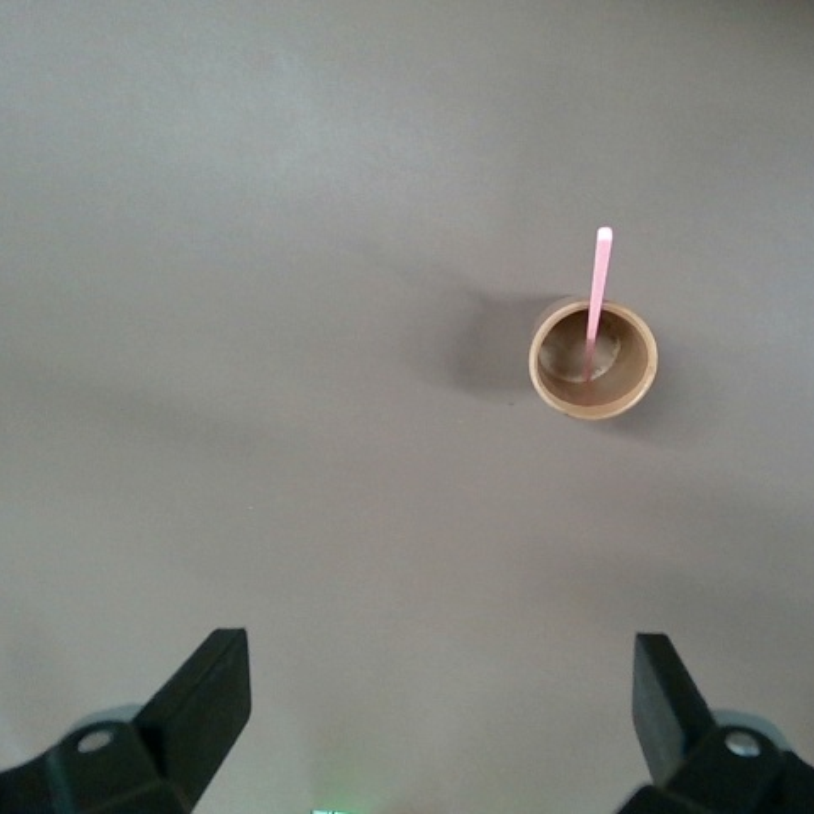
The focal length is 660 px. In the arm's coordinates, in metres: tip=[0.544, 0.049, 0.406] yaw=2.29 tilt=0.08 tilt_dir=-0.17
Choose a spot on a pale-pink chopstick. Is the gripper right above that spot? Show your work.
Pale-pink chopstick: at (606, 236)
Going straight down, the gripper lands at: (504, 399)
Offset right in the image ≈ 0.062 m
Offset up in the image ≈ 0.117 m
Image right, in the arm's axes = (cos(yaw), sin(yaw)) = (cos(2.29), sin(2.29)) = (-0.659, 0.752)
Image up, in the arm's axes = (-sin(yaw), cos(yaw)) = (-0.752, -0.659)
Move = offset right * image right + offset up * image up = 0.062 * (-0.659, 0.752) + 0.117 * (-0.752, -0.659) = (-0.129, -0.030) m
Goal = tip + move = (0.544, 0.049) + (-0.129, -0.030) = (0.415, 0.019) m
Length of the move = sqrt((-0.129)^2 + (-0.030)^2) = 0.132 m
Lined up (within 0.02 m)? 0.132 >= 0.02, so no
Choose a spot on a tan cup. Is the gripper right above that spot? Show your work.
Tan cup: at (624, 360)
Going straight down, the gripper lands at: (504, 399)
Offset right in the image ≈ 0.095 m
Offset up in the image ≈ 0.037 m
Image right, in the arm's axes = (cos(yaw), sin(yaw)) = (cos(2.29), sin(2.29)) = (-0.659, 0.752)
Image up, in the arm's axes = (-sin(yaw), cos(yaw)) = (-0.752, -0.659)
Move = offset right * image right + offset up * image up = 0.095 * (-0.659, 0.752) + 0.037 * (-0.752, -0.659) = (-0.090, 0.047) m
Goal = tip + move = (0.544, 0.049) + (-0.090, 0.047) = (0.454, 0.096) m
Length of the move = sqrt((-0.090)^2 + 0.047^2) = 0.102 m
Lined up (within 0.02 m)? 0.102 >= 0.02, so no
